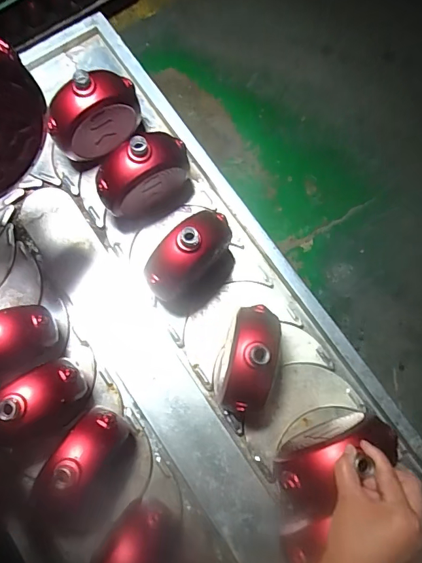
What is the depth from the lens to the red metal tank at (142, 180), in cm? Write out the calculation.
Opposite edges: (101, 201), (184, 144)
Real size across the line of sight ~ 14.4 cm
Apparent size = sqrt((184 - 101)**2 + (201 - 144)**2) = 101 px
Focal length ~ 420 px
Distance from the camera = focal length * real size / apparent size = 420 * 14.4 / 101 = 59.9 cm
